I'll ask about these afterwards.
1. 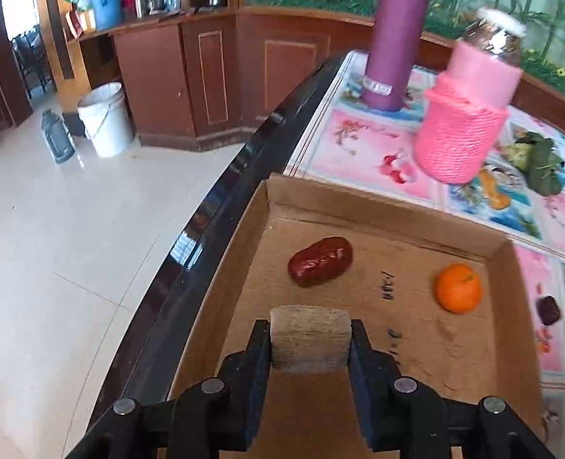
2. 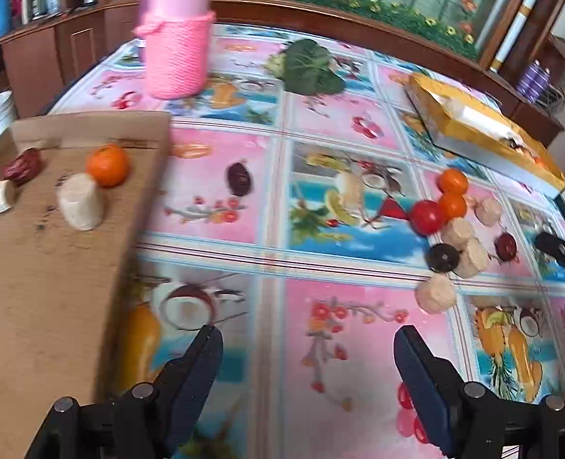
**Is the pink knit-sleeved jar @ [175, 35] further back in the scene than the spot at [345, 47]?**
No.

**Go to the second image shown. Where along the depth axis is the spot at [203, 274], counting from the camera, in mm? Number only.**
186

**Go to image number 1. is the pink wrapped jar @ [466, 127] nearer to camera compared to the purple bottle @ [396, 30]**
Yes.

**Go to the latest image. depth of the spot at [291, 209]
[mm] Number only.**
233

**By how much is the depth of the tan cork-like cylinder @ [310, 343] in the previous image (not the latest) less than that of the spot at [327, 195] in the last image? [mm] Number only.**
143

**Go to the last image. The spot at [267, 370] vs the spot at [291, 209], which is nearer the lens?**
spot at [267, 370]

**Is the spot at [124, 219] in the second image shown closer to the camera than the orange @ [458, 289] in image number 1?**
No.

